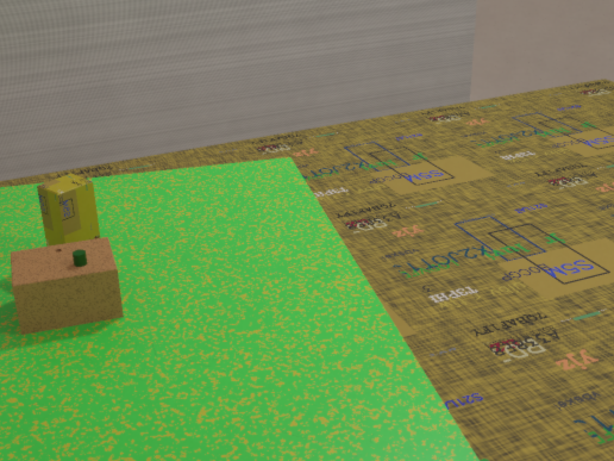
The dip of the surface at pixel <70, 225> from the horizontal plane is 90°.
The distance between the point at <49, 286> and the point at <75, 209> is 8.2 centimetres.
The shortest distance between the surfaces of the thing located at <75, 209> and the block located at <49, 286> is 2.4 centimetres.
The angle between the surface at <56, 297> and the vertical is 0°.
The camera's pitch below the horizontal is 26°.
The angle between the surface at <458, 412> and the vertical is 89°.
